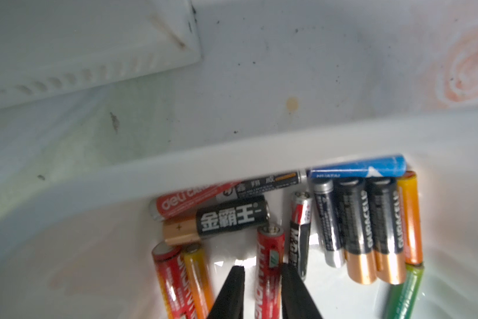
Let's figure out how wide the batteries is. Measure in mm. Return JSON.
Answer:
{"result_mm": 13}
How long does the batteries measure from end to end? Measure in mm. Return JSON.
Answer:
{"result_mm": 50}
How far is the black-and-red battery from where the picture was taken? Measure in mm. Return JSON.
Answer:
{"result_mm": 92}
